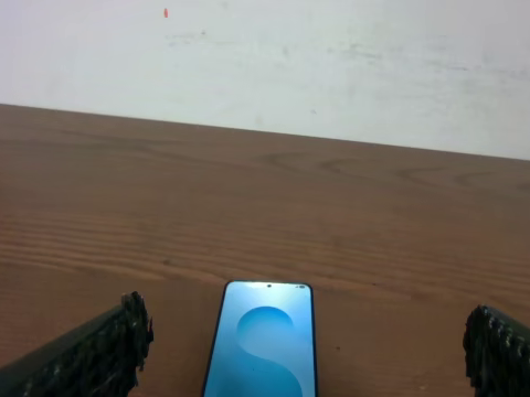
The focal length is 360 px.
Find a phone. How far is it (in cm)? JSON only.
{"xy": [262, 360], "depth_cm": 24.9}
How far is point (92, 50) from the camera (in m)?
0.542
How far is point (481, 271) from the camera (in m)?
0.366
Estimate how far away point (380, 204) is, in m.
0.455
